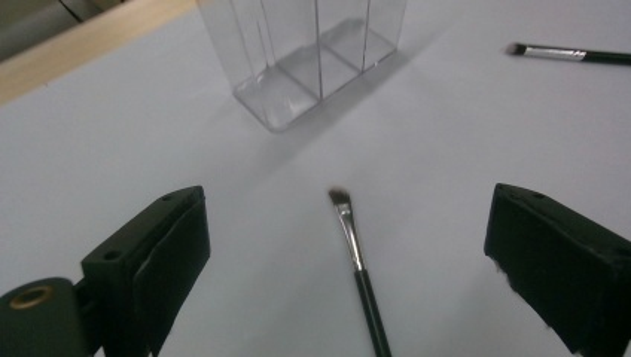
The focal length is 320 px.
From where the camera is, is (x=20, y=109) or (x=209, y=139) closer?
(x=209, y=139)

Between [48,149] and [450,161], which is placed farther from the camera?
[48,149]

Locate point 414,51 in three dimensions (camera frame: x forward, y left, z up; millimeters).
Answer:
(255, -78, 101)

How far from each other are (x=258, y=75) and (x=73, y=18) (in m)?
1.434

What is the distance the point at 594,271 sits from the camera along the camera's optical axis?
0.200ft

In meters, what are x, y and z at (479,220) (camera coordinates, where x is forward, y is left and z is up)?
(0.185, -0.094, -0.024)

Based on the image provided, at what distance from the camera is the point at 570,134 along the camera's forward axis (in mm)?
210

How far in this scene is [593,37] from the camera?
0.251 m

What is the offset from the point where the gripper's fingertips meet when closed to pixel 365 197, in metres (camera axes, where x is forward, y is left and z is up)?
(0.083, -0.020, -0.004)

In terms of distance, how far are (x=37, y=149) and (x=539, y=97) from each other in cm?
35.8

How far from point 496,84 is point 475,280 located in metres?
0.147

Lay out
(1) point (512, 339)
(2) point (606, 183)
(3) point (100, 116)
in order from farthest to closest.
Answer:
(3) point (100, 116)
(2) point (606, 183)
(1) point (512, 339)

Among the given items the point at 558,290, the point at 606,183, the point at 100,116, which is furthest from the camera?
the point at 100,116

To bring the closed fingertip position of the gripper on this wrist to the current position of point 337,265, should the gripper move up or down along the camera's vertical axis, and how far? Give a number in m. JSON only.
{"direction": "down", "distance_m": 0.040}

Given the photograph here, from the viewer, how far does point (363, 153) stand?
0.693 feet

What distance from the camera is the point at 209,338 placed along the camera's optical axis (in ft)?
0.534

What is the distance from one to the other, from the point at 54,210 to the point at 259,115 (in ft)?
0.473

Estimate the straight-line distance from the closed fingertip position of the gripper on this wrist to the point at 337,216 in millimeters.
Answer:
79

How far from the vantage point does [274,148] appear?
8.56 inches

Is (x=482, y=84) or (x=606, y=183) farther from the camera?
(x=482, y=84)

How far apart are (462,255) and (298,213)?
9.4 centimetres

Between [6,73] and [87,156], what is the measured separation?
178 mm

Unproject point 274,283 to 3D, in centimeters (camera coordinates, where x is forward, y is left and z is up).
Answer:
(17.4, 2.3, -5.7)

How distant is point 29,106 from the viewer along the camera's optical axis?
0.820 feet

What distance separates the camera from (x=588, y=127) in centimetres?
21.1

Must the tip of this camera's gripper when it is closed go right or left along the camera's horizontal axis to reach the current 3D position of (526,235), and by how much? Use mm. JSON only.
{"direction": "right", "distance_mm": 41}

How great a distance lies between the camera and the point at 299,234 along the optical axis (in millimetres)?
187
